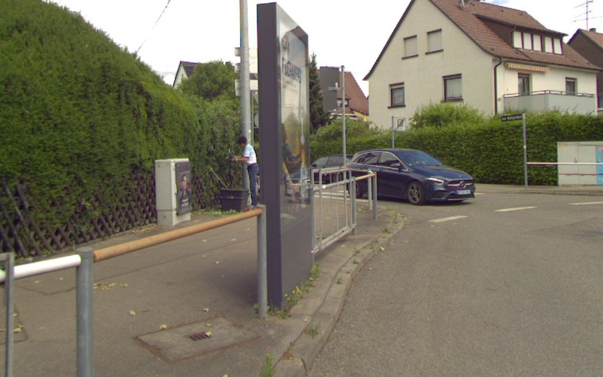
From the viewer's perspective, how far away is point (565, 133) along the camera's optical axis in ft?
69.0

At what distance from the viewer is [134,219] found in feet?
27.1

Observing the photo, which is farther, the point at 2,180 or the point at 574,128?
the point at 574,128

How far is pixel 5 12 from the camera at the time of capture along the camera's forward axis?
5.98m

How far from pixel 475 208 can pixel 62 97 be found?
10091 mm

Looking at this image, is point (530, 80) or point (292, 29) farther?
point (530, 80)

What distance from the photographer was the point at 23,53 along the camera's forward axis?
5.76 metres

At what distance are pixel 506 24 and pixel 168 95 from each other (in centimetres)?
2733

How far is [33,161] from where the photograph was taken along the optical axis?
572cm

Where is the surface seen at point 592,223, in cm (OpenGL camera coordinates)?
(552, -61, -1061)

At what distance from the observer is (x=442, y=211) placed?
1240 centimetres

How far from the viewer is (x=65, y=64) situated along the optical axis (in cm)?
608

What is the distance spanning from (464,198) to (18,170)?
12.7m

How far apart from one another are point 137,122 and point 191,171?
255 cm

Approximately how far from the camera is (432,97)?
104 feet

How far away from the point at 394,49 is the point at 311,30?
29.8 m

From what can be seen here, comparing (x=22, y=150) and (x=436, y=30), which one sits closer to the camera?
(x=22, y=150)

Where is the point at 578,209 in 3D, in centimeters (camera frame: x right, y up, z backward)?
(643, -42, -1290)

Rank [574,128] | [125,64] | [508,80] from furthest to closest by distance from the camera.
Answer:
[508,80] → [574,128] → [125,64]

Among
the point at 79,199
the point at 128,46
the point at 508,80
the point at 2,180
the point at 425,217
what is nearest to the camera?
the point at 2,180

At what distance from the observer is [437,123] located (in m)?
26.2

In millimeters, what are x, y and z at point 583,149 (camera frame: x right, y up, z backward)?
(10659, 1459, -20818)

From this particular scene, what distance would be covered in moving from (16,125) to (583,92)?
1161 inches
